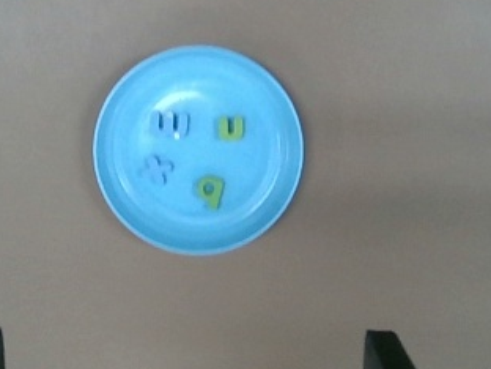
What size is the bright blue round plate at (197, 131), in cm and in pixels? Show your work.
Actual size ≈ 20.0 cm
Opposite edges: (93, 150), (302, 150)
Size in pixels = 302 - 93 = 209 px
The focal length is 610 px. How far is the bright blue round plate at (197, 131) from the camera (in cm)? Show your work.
Depth = focal length × actual size / size in pixels = 610 × 20.0 / 209 = 58.4 cm
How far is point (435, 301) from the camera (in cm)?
63.4
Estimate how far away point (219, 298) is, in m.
0.626
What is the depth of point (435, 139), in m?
0.612
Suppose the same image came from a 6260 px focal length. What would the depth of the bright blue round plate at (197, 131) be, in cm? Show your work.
Depth = focal length × actual size / size in pixels = 6260 × 20.0 / 209 = 599.0 cm
